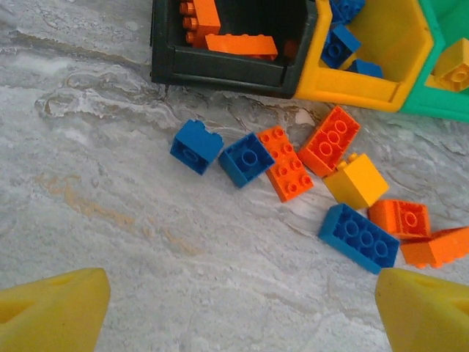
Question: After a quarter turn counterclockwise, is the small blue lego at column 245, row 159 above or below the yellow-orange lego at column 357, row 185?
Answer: below

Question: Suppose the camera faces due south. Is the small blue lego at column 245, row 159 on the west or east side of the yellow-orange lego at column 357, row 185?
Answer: east

